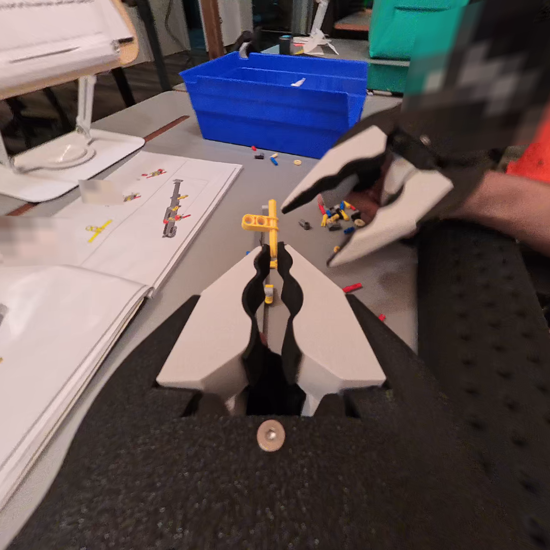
Guess how far the spot at x=273, y=31 is from the lens. Use centimetres. -> 470.9
The spot at x=408, y=265 and the spot at x=199, y=56: which is further from the camera? -> spot at x=199, y=56
In this picture, how far from the camera is the spot at x=154, y=373 in centimetres? -> 6.6
How far is the spot at x=199, y=56 to the spot at x=154, y=373 in centimetres? -> 560.8
Find the depth of the spot at x=393, y=99. Use centimetres. -> 62.7
I'd like the distance from the camera to the spot at x=19, y=13. Use centimetres. -> 26.0
